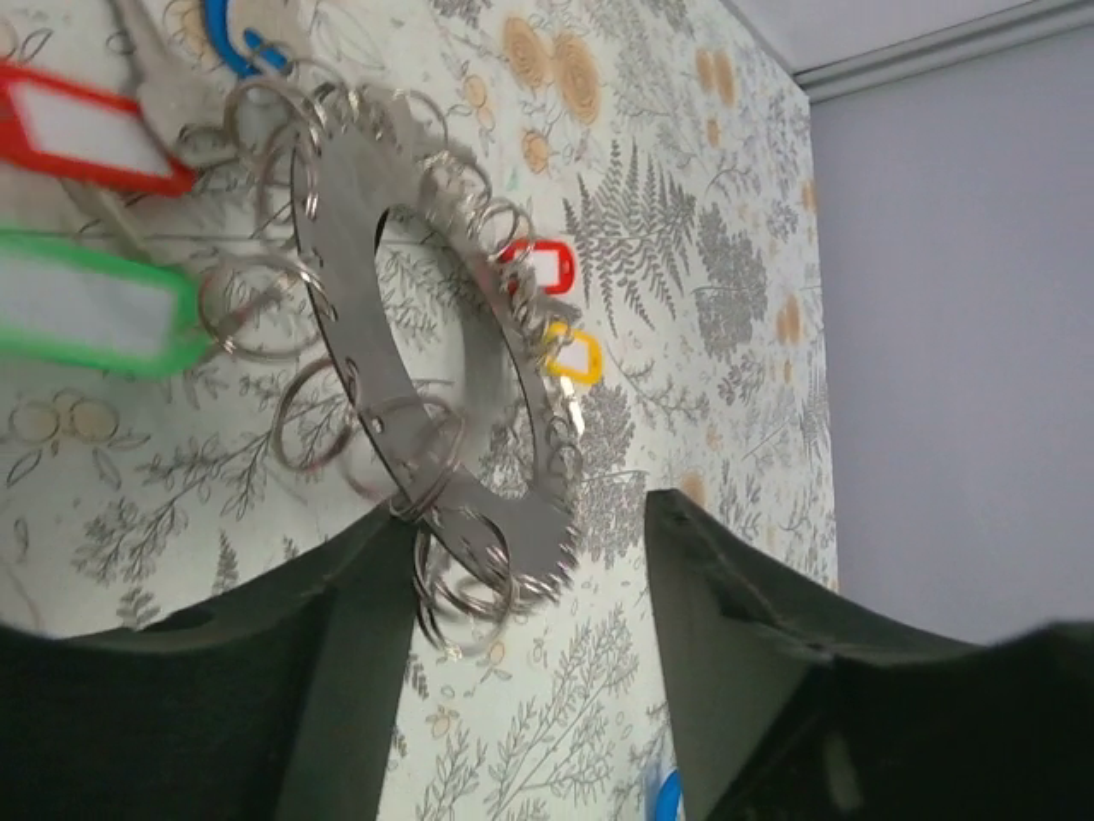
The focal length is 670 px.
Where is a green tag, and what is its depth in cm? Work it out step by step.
Location: (77, 307)
Edge pixels: (90, 366), (111, 255)
Span in pixels = √((111 - 90)² + (366 - 255)²) = 113 px
Physical span ≈ 2.5 cm
Depth = focal length · physical span / span in pixels = 670 · 2.5 / 113 = 14.8 cm
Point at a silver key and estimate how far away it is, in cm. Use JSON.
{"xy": [180, 103], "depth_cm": 15.7}
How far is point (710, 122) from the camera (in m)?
0.441
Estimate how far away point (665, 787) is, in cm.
34.1
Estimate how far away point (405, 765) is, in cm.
20.8
